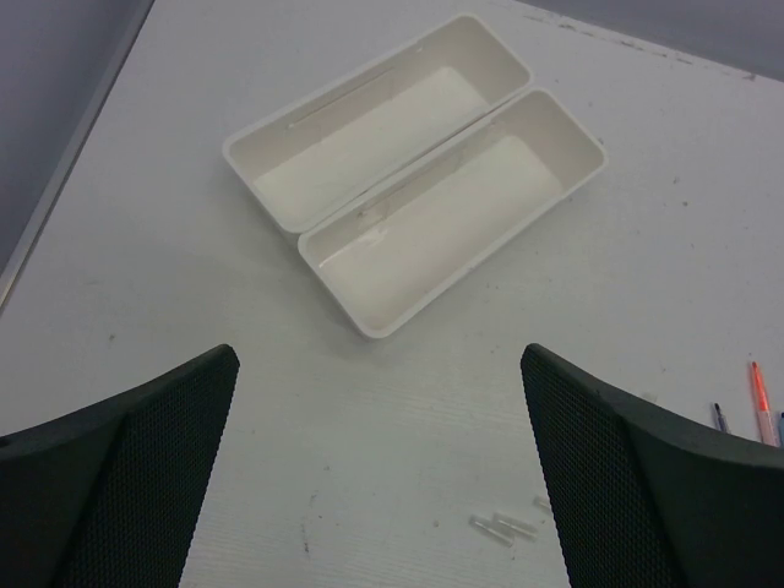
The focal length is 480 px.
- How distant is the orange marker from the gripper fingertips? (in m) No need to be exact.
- Roughly 0.45 meters
